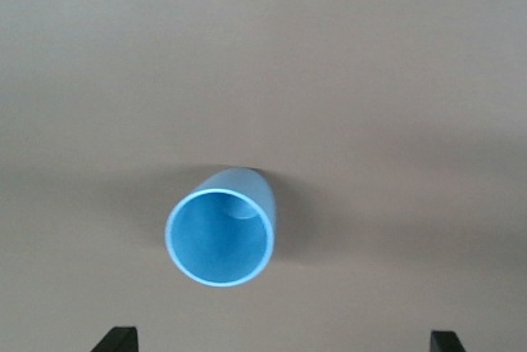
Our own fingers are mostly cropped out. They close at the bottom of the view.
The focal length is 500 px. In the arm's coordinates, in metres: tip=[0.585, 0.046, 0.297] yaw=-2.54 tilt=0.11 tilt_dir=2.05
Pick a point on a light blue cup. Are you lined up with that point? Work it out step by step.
Light blue cup: at (219, 234)
Going straight down, the gripper lands at: (310, 151)
Gap right in the image ≈ -0.082 m
Gap up in the image ≈ -0.068 m
Image right, in the arm's axes = (cos(yaw), sin(yaw)) = (cos(-2.54), sin(-2.54)) = (-0.824, -0.566)
Image up, in the arm's axes = (-sin(yaw), cos(yaw)) = (0.566, -0.824)
Move = gap right × image right + gap up × image up = -0.082 × (-0.824, -0.566) + (-0.068) × (0.566, -0.824) = (0.029, 0.102) m
New position = tip + move = (0.585, 0.046) + (0.029, 0.102) = (0.614, 0.148) m
Distance to move = √(0.029² + 0.102²) = 0.106 m
Lined up (within 0.02 m)? 0.106 ≥ 0.02, so no
